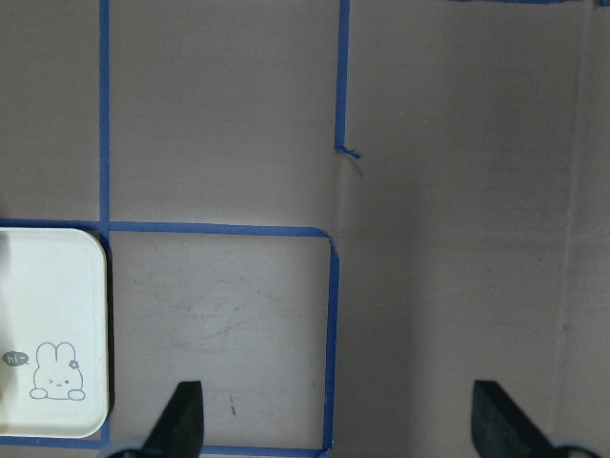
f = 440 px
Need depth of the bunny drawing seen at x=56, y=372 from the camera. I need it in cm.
47.2
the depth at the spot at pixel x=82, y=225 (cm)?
46.1
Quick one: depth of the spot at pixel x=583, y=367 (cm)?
46.7
